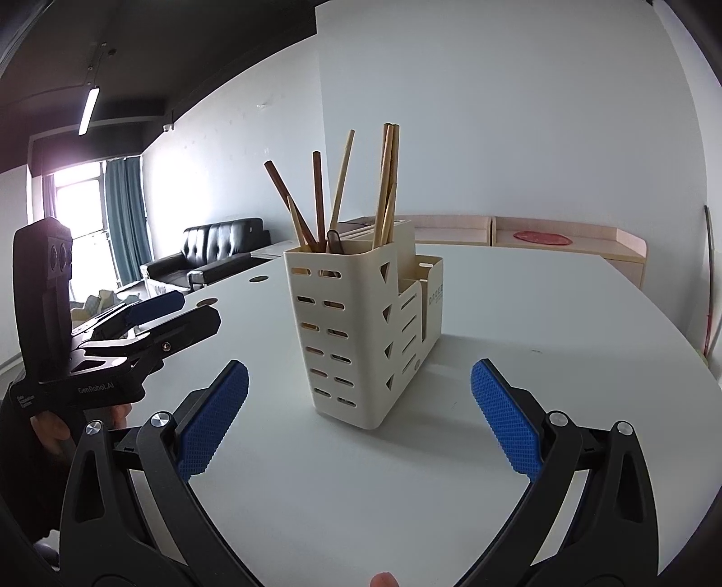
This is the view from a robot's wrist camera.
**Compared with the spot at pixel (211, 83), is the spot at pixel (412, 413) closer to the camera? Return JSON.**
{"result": true}

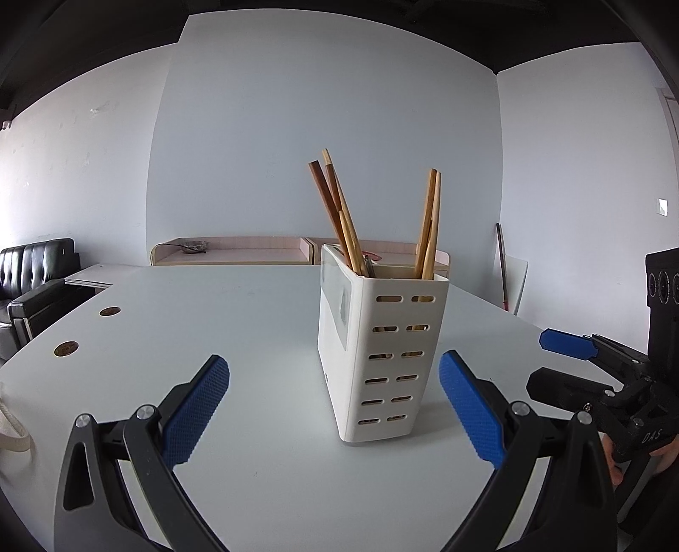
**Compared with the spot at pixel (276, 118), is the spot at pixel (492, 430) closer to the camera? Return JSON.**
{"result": true}

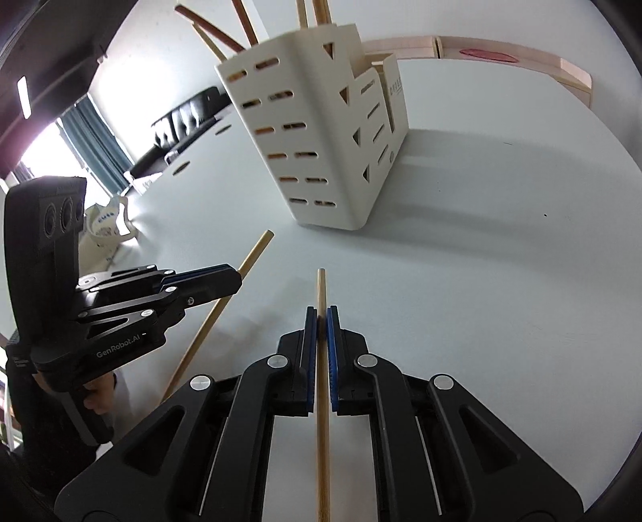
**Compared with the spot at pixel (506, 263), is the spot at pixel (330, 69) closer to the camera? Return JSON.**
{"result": true}

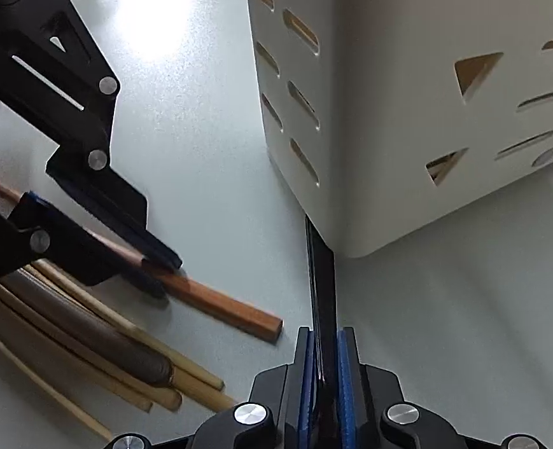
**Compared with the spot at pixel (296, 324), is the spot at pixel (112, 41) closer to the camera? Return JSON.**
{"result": false}

